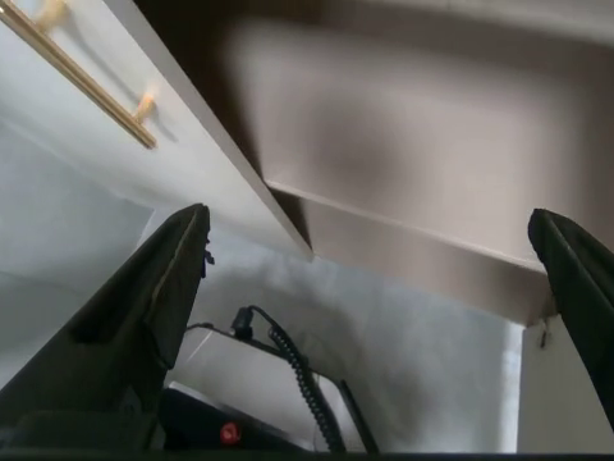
If I drew a straight line from the spot at x=333, y=100 to the spot at x=521, y=432, how long would it be? Report lengths in m.
approximately 0.520 metres
For this photo, is the spot at x=333, y=100 or the spot at x=365, y=327 closer to the camera?
the spot at x=333, y=100
distance from camera to the spot at x=521, y=432? Report lengths in m.
approximately 0.560 metres
Taking the spot at x=244, y=74 as the reference, how far behind it is the spot at x=325, y=392 in depth? Report lengths in m.
approximately 0.181 metres
Who's farther from the camera here, the spot at x=412, y=187 or the spot at x=406, y=26?
the spot at x=406, y=26
From the spot at x=325, y=392, how far is the spot at x=406, y=26? Report lengths in m.
approximately 0.587 metres
